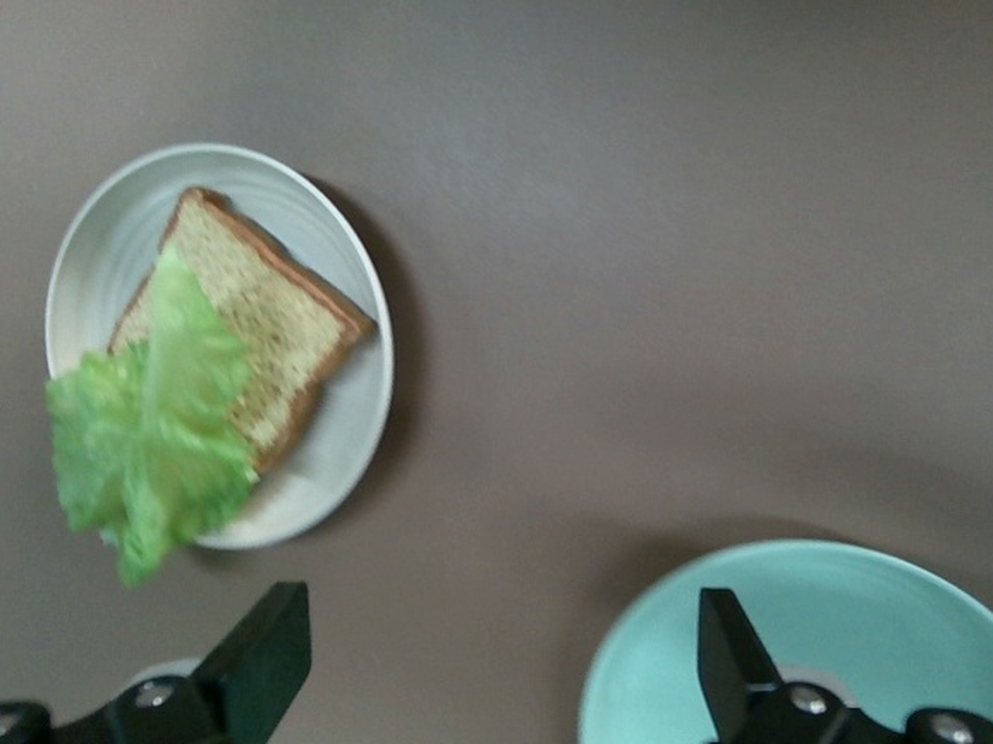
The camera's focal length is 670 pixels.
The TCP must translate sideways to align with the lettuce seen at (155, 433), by 18.0 cm left.
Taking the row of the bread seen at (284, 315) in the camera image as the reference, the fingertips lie below it.
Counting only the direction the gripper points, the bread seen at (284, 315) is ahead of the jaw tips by 16.4 cm.
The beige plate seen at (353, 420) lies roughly 19.1 cm from the fingertips.
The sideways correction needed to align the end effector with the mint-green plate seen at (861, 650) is 14.5 cm right.
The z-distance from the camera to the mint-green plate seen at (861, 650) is 28.6 cm.
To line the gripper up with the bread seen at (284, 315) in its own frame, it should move 11.7 cm left and 6.3 cm up.
